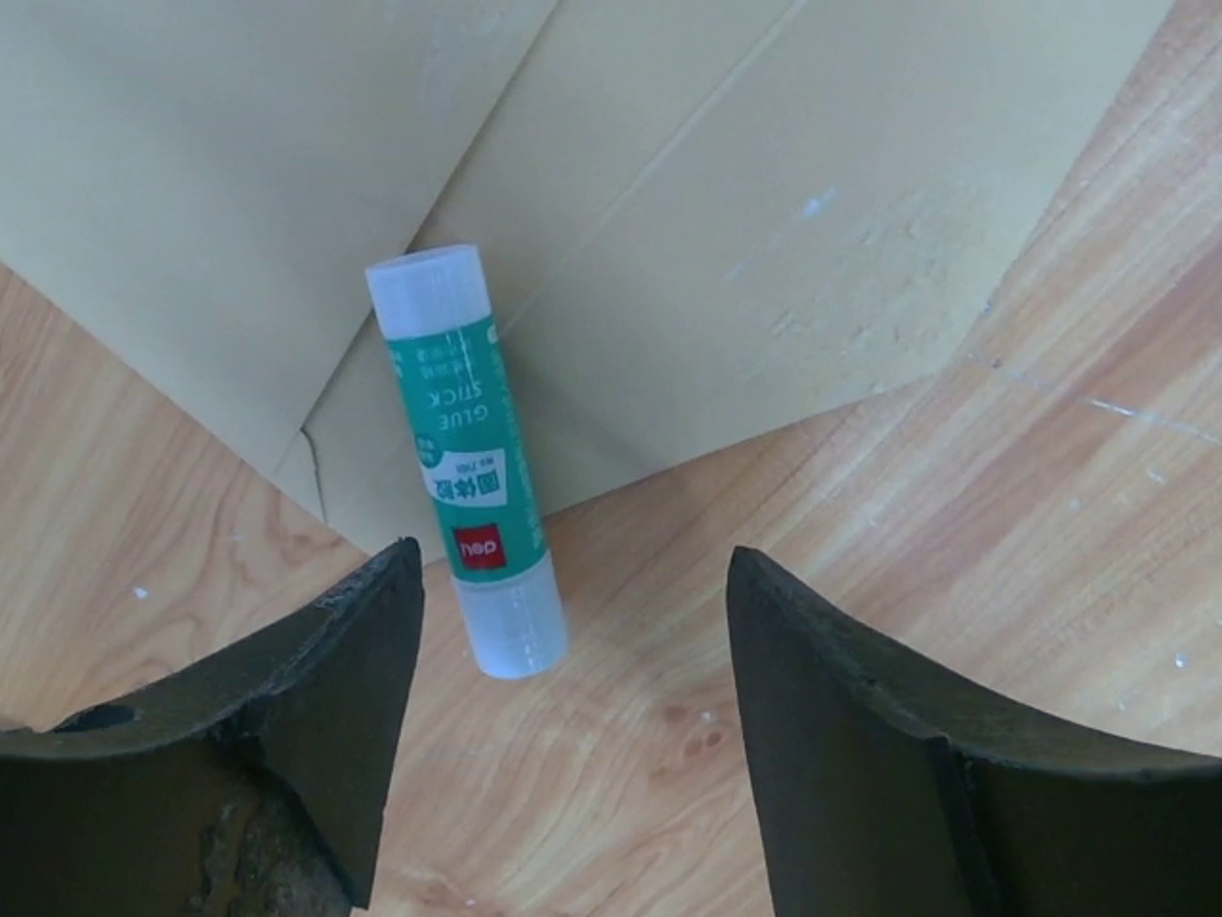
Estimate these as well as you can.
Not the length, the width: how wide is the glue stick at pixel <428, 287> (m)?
0.019 metres.

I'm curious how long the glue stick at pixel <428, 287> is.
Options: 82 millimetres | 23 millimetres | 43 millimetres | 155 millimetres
82 millimetres

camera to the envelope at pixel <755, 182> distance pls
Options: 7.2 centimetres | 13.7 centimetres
13.7 centimetres

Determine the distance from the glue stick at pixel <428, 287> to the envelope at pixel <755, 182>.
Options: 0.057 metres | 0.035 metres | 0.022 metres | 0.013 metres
0.057 metres

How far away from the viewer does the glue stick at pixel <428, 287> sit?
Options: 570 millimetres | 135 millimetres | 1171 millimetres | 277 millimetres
135 millimetres

